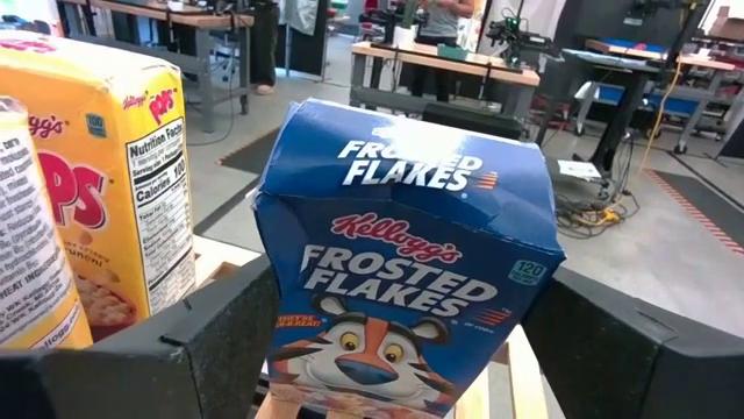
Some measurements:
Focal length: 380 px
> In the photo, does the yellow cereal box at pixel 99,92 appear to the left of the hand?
yep
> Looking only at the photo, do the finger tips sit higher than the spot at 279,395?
Yep.
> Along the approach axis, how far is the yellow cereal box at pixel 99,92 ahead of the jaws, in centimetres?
Roughly 2.7 centimetres ahead of the tips.
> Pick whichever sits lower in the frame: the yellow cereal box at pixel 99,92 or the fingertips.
The fingertips are lower in the frame.
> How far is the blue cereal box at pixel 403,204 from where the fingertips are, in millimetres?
roughly 36 millimetres
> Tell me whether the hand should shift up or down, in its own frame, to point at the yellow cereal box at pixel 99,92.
The gripper should go up.
